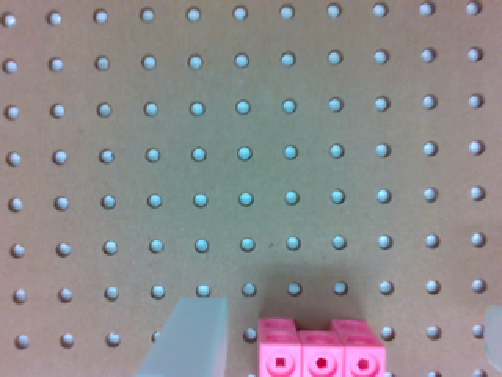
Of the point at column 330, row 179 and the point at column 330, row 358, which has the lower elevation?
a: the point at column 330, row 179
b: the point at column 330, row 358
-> a: the point at column 330, row 179
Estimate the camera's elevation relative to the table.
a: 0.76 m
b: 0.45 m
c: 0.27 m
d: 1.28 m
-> c: 0.27 m
